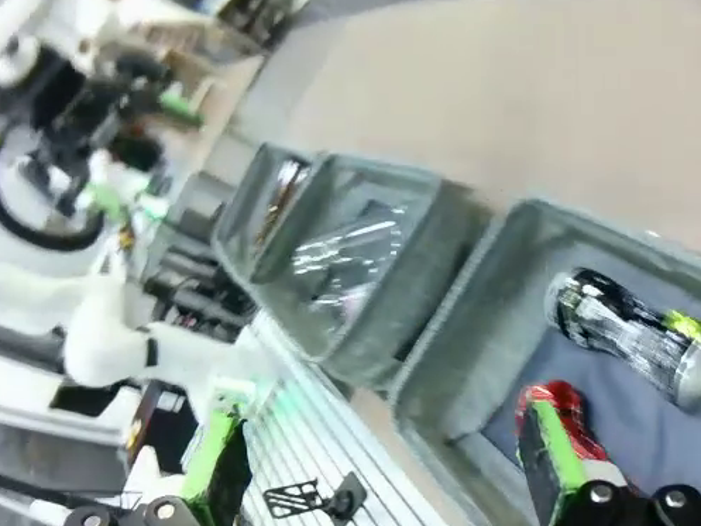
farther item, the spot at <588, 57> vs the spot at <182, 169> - The spot at <182, 169>.
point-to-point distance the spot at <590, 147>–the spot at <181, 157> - 2.340 m.
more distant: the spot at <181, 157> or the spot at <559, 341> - The spot at <181, 157>.
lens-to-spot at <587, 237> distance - 0.374 m.
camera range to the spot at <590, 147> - 0.450 m.
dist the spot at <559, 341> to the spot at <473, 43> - 0.470 m.
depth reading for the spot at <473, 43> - 0.671 m.
